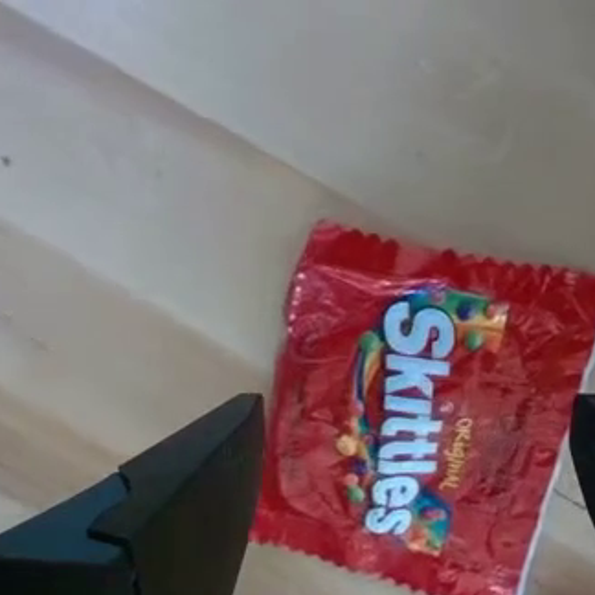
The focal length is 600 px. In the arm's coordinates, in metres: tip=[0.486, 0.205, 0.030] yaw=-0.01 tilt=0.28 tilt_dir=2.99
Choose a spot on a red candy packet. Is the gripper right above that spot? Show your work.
Red candy packet: pixel (439, 349)
Going straight down, the gripper lands at: (453, 385)
Error right in the image ≈ -0.003 m
Error up in the image ≈ 0.008 m
Image right, in the arm's axes = (cos(yaw), sin(yaw)) = (cos(-0.01), sin(-0.01)) = (1.000, -0.010)
Image up, in the arm's axes = (-sin(yaw), cos(yaw)) = (0.010, 1.000)
Move = error right · image right + error up · image up = -0.003 · (1.000, -0.010) + 0.008 · (0.010, 1.000) = (-0.003, 0.008) m
Target = tip + move = (0.486, 0.205) + (-0.003, 0.008) = (0.483, 0.213) m
Distance to move = √((-0.003)² + 0.008²) = 0.009 m
Lined up (within 0.02 m)? 0.009 < 0.02, so yes
